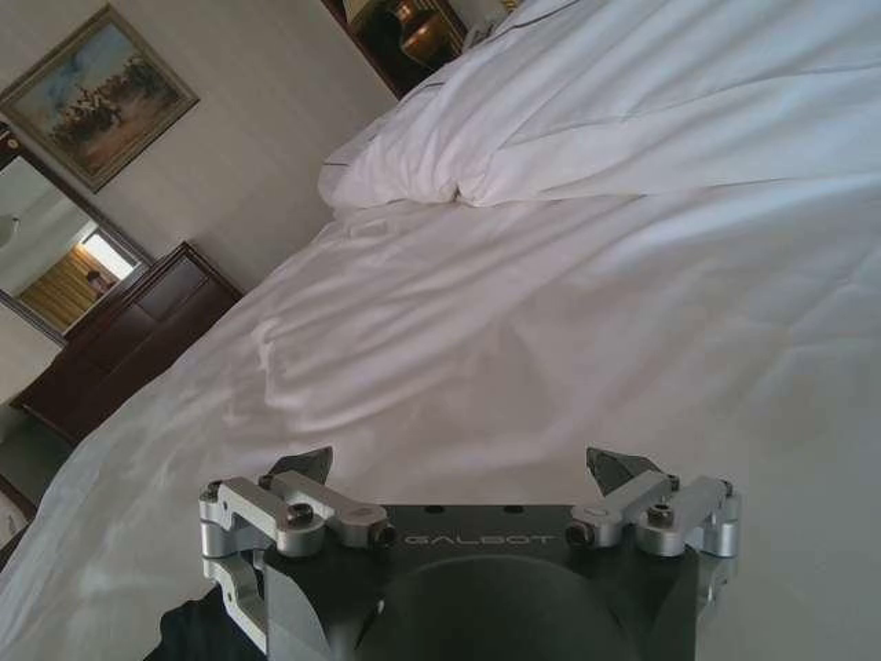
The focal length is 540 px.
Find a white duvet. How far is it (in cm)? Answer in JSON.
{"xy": [655, 289], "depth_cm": 28.9}
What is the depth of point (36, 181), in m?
2.877
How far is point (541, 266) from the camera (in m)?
0.399
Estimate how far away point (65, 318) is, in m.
3.035
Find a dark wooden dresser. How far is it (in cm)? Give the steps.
Position in the image: (130, 338)
Edge pixels: (42, 420), (208, 263)
Size in pixels = √((208 - 42)² + (420 - 263)²) = 228 px
True size ≈ 114.9 cm
Depth = focal length · true size / size in pixels = 540 · 114.9 / 228 = 272.1 cm
